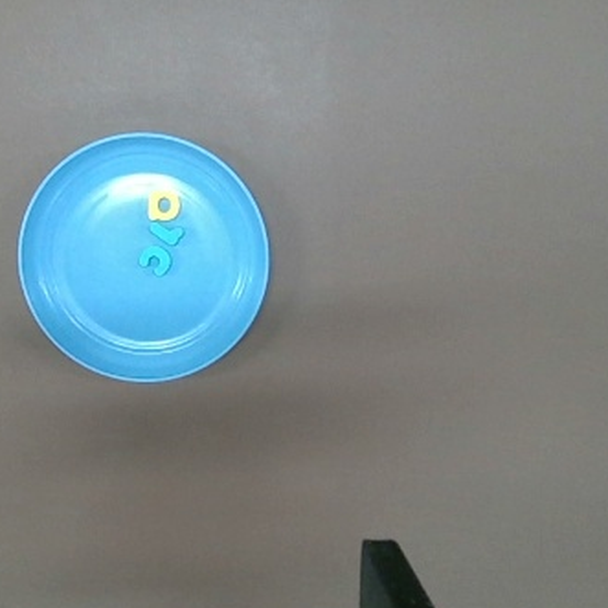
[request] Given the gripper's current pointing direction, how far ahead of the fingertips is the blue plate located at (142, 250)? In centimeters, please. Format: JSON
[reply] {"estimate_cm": 42.1}
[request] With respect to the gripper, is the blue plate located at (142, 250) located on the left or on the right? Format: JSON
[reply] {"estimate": "left"}
